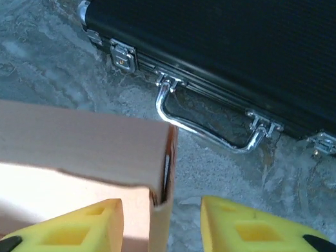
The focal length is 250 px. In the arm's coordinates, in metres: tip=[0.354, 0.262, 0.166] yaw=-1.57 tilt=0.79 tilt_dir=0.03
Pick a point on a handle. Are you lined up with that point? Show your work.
Handle: pixel (201, 130)
Spot straight below the gripper: (162, 209)
Gap right in the image ≈ 0.035 m
Gap up in the image ≈ 0.069 m
Image right, in the arm's axes = (cos(yaw), sin(yaw)) = (cos(-1.57), sin(-1.57)) = (0.001, -1.000)
Image up, in the arm's axes = (-sin(yaw), cos(yaw)) = (1.000, 0.001)
Move = gap right × image right + gap up × image up = 0.035 × (0.001, -1.000) + 0.069 × (1.000, 0.001) = (0.069, -0.035) m
New position = tip + move = (0.354, 0.262) + (0.069, -0.035) = (0.423, 0.227) m
Length of the move = √(0.069² + (-0.035)²) = 0.077 m
Lined up (within 0.02 m)? 0.077 ≥ 0.02, so no
